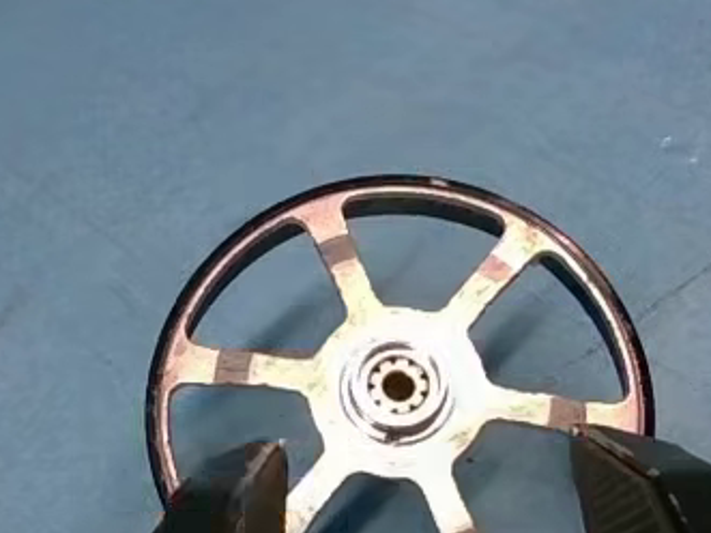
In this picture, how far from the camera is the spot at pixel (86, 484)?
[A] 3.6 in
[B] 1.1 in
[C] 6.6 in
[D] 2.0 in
[C] 6.6 in

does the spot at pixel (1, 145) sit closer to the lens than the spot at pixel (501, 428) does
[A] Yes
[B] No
[B] No

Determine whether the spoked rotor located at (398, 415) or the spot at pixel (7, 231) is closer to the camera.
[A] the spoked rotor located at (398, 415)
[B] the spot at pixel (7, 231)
[A] the spoked rotor located at (398, 415)

